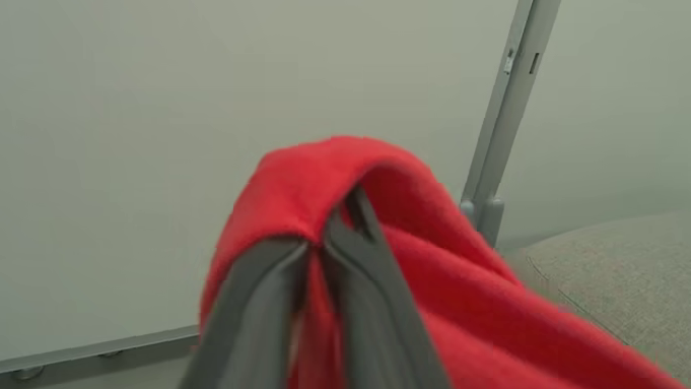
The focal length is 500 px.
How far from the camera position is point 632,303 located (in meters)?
0.494

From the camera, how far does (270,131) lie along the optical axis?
611 millimetres

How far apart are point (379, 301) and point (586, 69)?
88.6cm

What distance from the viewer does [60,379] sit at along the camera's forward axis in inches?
26.50

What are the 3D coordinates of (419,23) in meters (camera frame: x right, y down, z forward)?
(0.098, -0.224, 0.639)

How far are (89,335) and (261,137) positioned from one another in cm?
34.2

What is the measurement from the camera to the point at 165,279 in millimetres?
645

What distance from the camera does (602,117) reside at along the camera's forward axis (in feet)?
3.010

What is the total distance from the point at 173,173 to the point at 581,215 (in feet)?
2.702

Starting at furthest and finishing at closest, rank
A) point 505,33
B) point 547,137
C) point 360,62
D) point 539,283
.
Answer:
point 547,137 → point 505,33 → point 360,62 → point 539,283

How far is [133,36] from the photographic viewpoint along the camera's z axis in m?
0.474

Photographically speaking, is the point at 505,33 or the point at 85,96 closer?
the point at 85,96

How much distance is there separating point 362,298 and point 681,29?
1064 mm

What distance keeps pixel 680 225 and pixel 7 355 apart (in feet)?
2.754

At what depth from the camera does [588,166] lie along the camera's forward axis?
969mm

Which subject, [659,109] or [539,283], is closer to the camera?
[539,283]

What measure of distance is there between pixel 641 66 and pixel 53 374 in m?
1.073

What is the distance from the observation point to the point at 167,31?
48.8 cm

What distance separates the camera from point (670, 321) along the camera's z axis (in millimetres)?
475

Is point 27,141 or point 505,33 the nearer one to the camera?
point 27,141

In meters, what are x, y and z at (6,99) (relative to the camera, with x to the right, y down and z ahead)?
(-0.331, -0.092, 0.446)

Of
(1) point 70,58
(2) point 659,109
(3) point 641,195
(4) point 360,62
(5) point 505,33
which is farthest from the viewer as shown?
(3) point 641,195

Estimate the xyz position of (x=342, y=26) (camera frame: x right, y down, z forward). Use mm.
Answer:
(-3, -203, 586)
